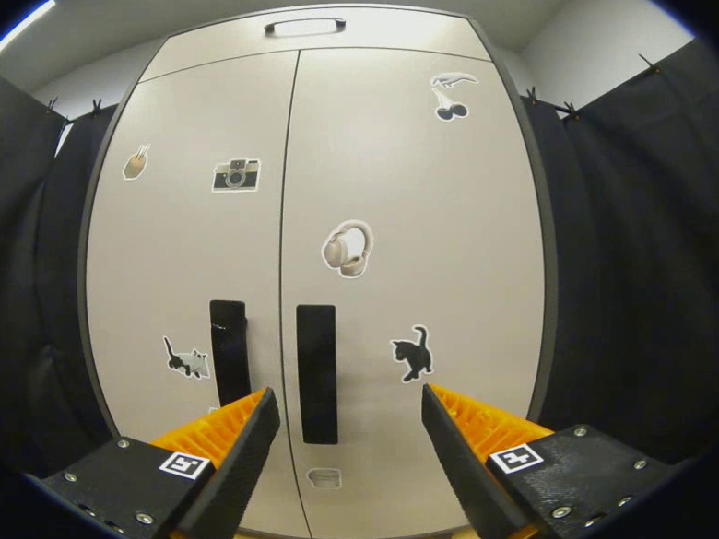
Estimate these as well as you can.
true distance the spot at pixel (258, 239) to the spot at pixel (477, 132): 260 millimetres
farther one between the spot at pixel (230, 412) and the spot at pixel (258, 239): the spot at pixel (258, 239)
the spot at pixel (333, 143) distance from viewpoint: 265 millimetres
the spot at pixel (477, 132) depth estimate: 268 millimetres
direct distance the spot at pixel (230, 412)–the spot at pixel (274, 221): 191 millimetres
distance from camera to the spot at pixel (399, 123): 268 millimetres
